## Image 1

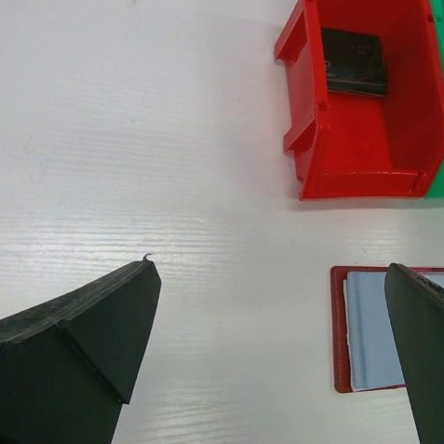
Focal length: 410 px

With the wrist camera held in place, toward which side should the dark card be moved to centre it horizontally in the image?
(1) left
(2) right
1
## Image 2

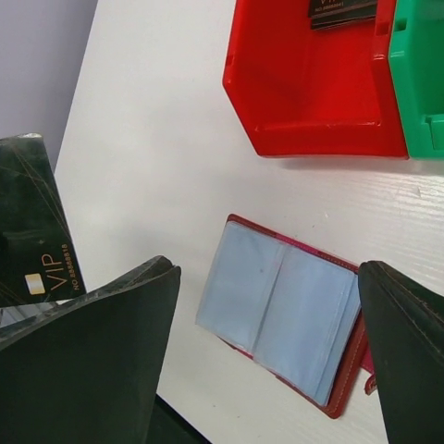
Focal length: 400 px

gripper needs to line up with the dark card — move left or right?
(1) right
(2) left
2
